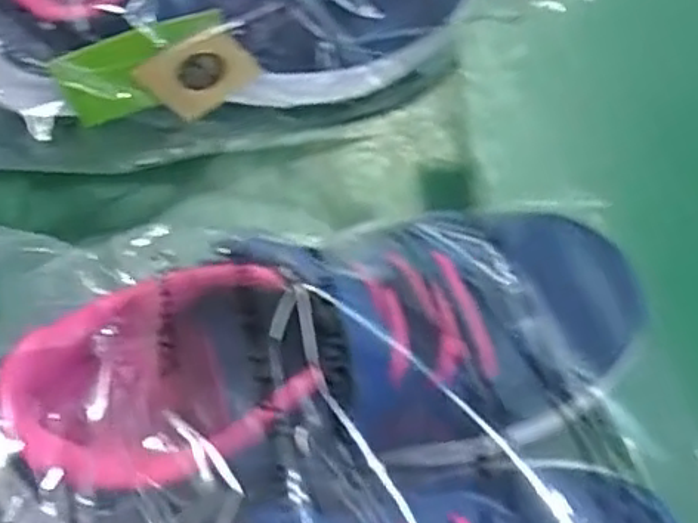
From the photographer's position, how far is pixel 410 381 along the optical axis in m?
0.27

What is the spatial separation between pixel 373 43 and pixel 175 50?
9.5 centimetres

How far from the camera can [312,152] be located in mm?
384

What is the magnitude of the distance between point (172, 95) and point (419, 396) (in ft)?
0.60

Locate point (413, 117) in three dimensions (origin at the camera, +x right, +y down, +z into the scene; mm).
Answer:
(30, -69, 395)

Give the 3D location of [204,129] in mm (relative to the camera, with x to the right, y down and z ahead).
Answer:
(-69, -63, 384)

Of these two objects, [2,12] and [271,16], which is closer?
[2,12]

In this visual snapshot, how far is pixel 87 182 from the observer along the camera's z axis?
358mm

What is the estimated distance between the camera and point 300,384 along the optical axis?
0.809 feet

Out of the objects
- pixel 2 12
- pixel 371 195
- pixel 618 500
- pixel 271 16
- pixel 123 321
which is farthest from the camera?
pixel 371 195

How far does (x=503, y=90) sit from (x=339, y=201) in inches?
4.15

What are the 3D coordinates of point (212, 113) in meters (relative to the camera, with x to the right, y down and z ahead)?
(-0.065, -0.071, 0.385)

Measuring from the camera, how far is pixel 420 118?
39.5 centimetres

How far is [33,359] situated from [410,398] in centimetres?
11.9

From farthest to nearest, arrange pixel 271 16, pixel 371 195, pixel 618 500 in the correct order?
pixel 371 195 → pixel 271 16 → pixel 618 500

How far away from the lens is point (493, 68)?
1.359 ft

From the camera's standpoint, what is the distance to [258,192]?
1.236ft

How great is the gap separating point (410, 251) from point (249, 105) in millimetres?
129

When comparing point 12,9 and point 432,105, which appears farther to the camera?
point 432,105

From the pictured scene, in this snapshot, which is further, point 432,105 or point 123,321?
point 432,105

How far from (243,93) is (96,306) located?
5.85 inches

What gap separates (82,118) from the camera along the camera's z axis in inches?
14.48

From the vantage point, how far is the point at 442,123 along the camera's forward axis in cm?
39.5
